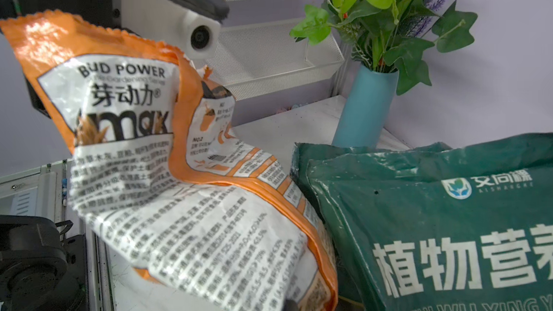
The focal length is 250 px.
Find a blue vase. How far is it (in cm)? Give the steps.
Position in the image: (365, 111)
Edges: (345, 101), (387, 116)
Span in the image = sqrt((387 - 345)**2 + (116 - 101)**2) = 45 px
True span ~ 8.4 cm
Depth = focal length * true span / span in the image = 250 * 8.4 / 45 = 46.7 cm
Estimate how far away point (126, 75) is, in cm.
7.7
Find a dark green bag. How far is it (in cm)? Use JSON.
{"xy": [477, 236], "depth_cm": 16.1}
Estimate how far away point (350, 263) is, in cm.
16.4
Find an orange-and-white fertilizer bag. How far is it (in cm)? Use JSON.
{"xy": [191, 201], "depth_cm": 9.4}
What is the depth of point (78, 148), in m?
0.072
